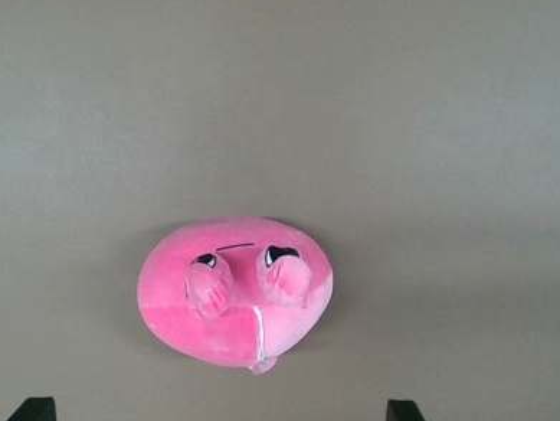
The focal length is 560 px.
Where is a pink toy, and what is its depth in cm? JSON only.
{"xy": [231, 289], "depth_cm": 45.0}
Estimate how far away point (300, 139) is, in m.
0.620
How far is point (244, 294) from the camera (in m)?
0.479
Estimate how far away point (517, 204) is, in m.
0.640
